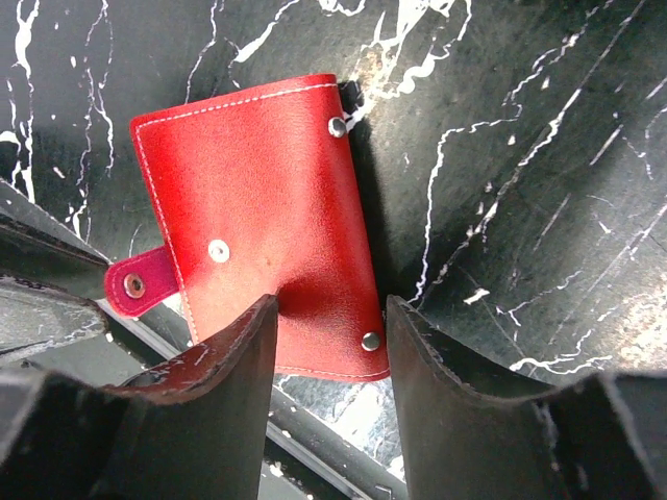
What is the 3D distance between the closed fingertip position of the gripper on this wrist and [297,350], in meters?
0.023

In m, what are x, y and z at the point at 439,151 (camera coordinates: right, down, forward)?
(0.033, -0.033, 0.131)

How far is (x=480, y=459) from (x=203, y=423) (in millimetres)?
43

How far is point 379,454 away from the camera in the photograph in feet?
0.577

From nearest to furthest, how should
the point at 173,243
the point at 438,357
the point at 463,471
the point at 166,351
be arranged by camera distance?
the point at 463,471 < the point at 438,357 < the point at 173,243 < the point at 166,351

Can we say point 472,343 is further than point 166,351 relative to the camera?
No

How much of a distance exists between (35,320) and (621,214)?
17.6 centimetres

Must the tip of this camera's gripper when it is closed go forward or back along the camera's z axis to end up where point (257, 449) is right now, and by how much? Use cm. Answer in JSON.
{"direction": "back", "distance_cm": 4.0}

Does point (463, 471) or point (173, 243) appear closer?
point (463, 471)

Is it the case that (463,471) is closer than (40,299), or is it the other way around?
(463,471)

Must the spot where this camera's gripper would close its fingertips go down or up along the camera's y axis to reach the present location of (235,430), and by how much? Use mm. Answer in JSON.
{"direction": "down", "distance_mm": 17}

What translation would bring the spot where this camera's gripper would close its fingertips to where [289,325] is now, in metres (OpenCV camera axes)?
(-0.016, 0.007, 0.004)

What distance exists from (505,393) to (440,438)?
0.017m

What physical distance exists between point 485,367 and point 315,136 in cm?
8.2

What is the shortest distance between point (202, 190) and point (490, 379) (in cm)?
11.5

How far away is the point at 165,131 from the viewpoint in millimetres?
144

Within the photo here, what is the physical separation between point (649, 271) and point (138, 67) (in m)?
0.196

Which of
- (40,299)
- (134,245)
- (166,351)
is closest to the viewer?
(40,299)

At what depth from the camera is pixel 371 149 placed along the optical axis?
13.8 centimetres

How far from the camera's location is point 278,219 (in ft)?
0.456

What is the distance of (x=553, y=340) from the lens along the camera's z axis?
5.29 inches

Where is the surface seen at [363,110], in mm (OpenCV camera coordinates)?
(8, -48, 136)

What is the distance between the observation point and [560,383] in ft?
0.452

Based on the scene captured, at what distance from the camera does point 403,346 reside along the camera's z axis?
10.8 centimetres

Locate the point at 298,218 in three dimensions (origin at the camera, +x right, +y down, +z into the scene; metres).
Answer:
(-0.013, -0.012, 0.136)

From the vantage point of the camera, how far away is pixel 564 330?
0.434ft

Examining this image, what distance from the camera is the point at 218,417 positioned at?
0.073 m
